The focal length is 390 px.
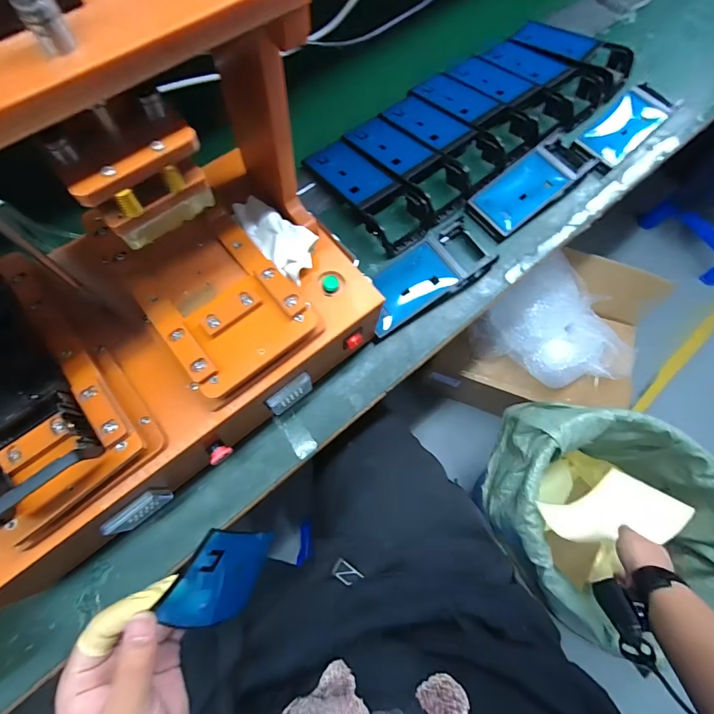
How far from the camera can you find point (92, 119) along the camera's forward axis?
0.202 m

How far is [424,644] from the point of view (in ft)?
1.164

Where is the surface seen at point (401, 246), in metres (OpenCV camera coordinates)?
(0.063, -0.163, 0.564)

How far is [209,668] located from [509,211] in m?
0.692

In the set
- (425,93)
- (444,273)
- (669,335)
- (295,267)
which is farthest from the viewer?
(669,335)

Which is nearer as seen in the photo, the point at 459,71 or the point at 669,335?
the point at 459,71

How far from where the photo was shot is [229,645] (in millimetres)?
442

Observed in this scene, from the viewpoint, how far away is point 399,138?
0.607 meters

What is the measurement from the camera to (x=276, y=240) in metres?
0.385

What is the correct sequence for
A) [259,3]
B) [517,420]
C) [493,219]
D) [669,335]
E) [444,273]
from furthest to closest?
[669,335] → [517,420] → [493,219] → [444,273] → [259,3]

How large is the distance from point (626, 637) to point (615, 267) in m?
0.818

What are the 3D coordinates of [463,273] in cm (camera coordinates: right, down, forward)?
(13.9, -11.2, 51.3)

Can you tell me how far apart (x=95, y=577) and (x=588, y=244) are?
1.847 metres

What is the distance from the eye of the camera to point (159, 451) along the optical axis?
33.5 cm

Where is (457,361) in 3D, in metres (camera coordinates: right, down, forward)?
(0.273, 0.008, 1.079)

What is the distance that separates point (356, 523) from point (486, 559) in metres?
0.167

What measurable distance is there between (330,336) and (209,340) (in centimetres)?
11.4

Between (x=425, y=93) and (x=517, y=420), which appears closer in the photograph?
(x=425, y=93)

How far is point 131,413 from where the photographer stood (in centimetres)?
33.6

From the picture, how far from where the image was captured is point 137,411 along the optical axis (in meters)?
0.340

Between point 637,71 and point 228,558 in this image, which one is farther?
point 637,71

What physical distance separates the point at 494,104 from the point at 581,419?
0.592m

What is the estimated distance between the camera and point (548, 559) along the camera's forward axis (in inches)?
27.63
